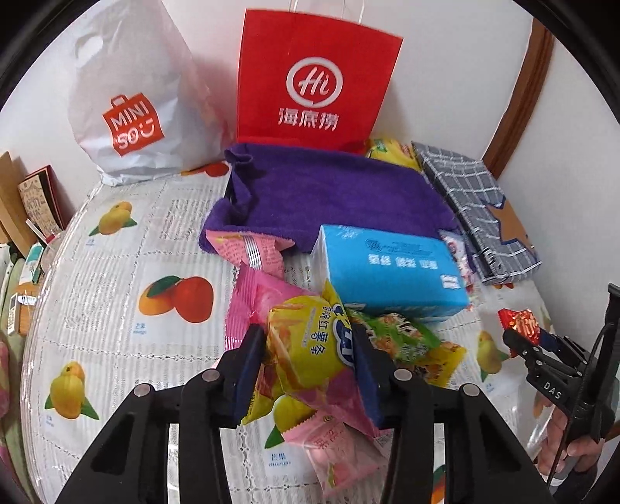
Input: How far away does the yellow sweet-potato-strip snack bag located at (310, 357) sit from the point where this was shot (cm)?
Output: 9.9 centimetres
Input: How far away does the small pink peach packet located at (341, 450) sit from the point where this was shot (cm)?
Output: 13.6 centimetres
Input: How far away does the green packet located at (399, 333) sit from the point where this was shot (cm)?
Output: 15.9 centimetres
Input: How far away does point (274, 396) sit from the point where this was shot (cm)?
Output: 10.3 centimetres
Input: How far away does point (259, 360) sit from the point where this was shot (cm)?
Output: 9.7 centimetres
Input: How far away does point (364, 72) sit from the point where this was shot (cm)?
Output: 25.7 centimetres
